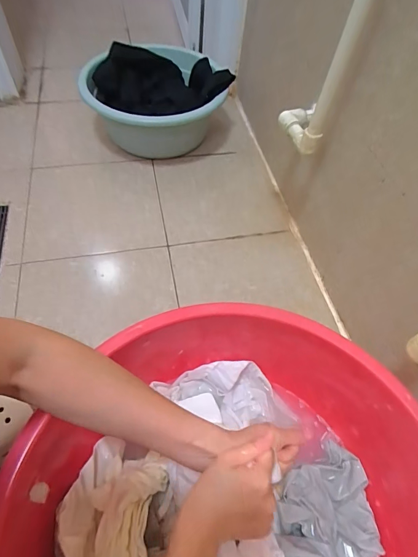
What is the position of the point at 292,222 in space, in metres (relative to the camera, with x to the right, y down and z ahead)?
(0.209, -0.141, 0.862)

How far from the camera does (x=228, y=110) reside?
44.26 inches

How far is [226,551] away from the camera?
39.0cm

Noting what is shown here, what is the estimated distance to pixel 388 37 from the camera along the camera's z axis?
1.614 feet

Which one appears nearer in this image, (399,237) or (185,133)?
(399,237)

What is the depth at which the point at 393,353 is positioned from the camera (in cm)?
58.2

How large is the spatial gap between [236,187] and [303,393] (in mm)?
592

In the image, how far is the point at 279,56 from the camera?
96.2 cm

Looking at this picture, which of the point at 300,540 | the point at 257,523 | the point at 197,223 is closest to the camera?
the point at 257,523

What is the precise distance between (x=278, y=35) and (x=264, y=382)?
0.875 metres

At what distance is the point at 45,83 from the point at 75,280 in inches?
29.56

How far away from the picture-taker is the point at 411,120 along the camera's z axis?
466 mm

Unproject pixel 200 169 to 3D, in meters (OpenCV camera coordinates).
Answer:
(-0.024, -0.310, 0.976)

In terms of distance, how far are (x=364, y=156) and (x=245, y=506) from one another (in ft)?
1.730

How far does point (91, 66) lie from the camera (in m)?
0.931

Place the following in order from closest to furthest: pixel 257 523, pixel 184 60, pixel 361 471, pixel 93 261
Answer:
1. pixel 257 523
2. pixel 361 471
3. pixel 93 261
4. pixel 184 60

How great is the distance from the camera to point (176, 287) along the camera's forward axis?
0.737 meters

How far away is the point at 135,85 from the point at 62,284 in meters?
0.548

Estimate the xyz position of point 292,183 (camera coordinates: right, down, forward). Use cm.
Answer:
(20.6, -23.5, 85.0)

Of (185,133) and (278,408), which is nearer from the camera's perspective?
(278,408)

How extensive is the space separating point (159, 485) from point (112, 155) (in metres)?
0.799

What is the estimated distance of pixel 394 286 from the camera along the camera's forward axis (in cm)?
53.8

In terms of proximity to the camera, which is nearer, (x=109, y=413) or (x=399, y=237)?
(x=109, y=413)
